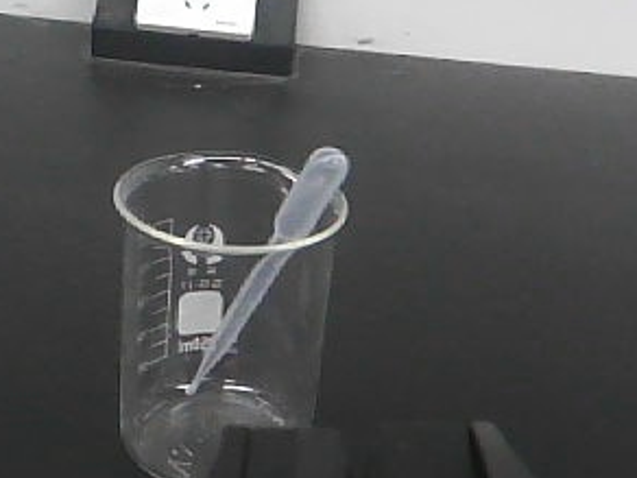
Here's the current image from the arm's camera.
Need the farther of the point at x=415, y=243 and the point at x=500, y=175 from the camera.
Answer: The point at x=500, y=175
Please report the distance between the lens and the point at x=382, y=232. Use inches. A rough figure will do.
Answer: Approximately 23 inches
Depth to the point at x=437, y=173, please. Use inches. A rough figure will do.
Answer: Approximately 26 inches
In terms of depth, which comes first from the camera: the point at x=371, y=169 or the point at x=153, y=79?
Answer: The point at x=371, y=169
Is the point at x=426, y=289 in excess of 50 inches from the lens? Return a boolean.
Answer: False
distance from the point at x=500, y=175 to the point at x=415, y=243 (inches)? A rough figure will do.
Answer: Approximately 5 inches
